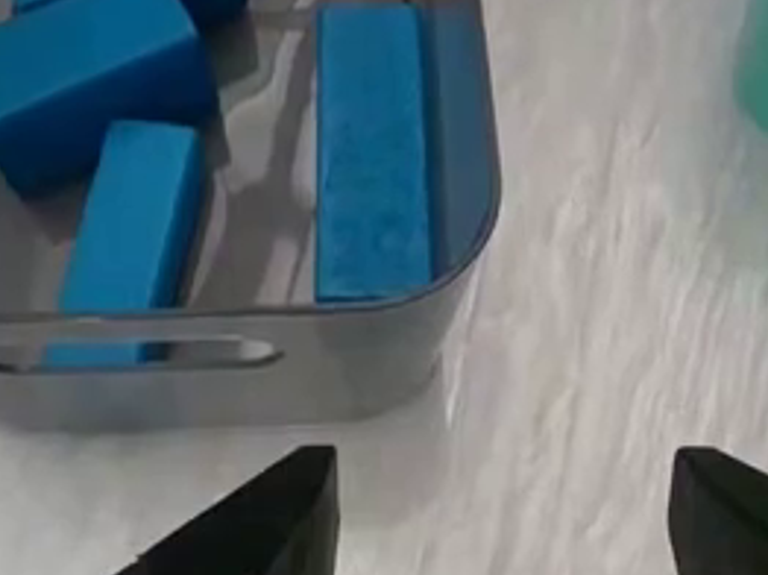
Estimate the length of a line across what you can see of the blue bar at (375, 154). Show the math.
True size ≈ 2.7 cm
Opposite edges: (318, 154), (426, 154)
Apparent size = 426 - 318 = 108 px
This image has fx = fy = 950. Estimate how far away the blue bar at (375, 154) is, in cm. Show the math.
Depth = focal length × true size / apparent size = 950 × 2.7 / 108 = 23.8 cm
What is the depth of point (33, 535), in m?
0.224
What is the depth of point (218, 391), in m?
0.203
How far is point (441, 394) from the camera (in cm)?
23.8
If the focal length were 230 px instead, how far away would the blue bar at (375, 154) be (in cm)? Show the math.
Depth = focal length × true size / apparent size = 230 × 2.7 / 108 = 5.8 cm
